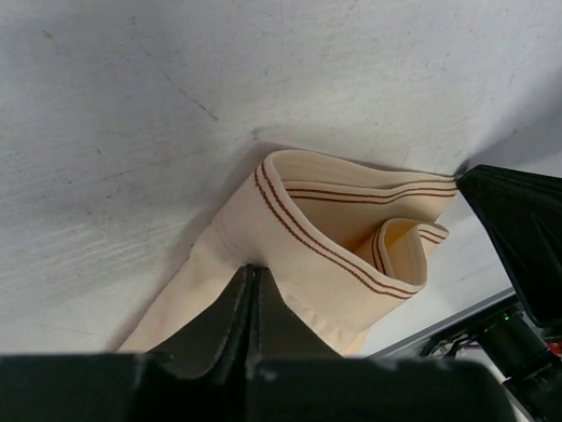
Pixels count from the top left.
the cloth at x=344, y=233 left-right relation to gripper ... Right
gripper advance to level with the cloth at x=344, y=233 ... 37 millimeters
